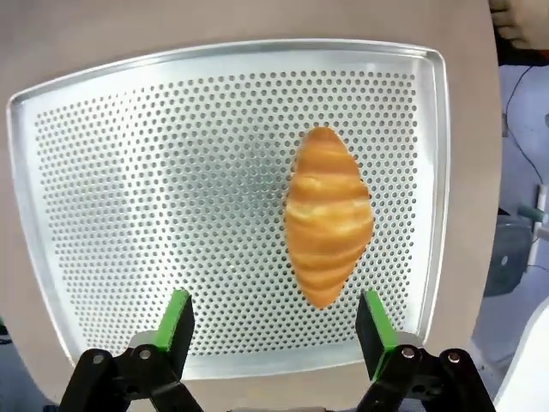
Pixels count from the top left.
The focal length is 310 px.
i need the depth for the perforated metal tray at pixel column 129, row 172
[inches] Leave out the unit.
=> 9
How far apart, point to point, are the perforated metal tray at pixel column 129, row 172 and the croissant at pixel column 328, row 215? [inches] Leave out the unit.
=> 6
What is the direct line distance between pixel column 531, row 165 and pixel column 407, row 65? [inches] Leave out the unit.
=> 62
does the camera sit more than 12 inches from the croissant at pixel column 328, row 215
=> no
Which object, pixel column 531, row 165 or pixel column 328, row 382, has more distance to the camera?
=> pixel column 531, row 165
